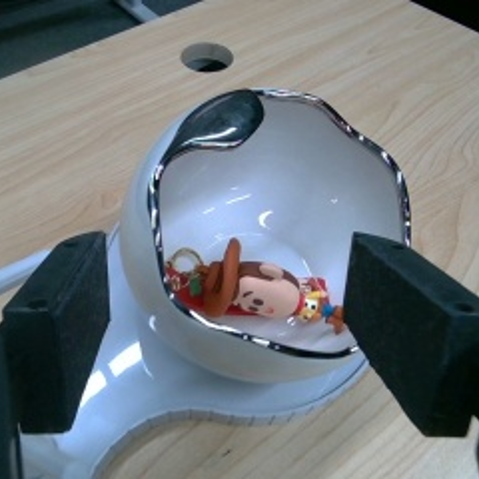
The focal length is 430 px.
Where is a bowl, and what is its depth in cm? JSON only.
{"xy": [264, 180], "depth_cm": 24.0}
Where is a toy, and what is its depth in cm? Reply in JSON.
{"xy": [228, 288], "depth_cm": 19.4}
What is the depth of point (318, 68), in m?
0.395
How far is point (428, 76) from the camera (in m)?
0.391
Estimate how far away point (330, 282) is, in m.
0.233
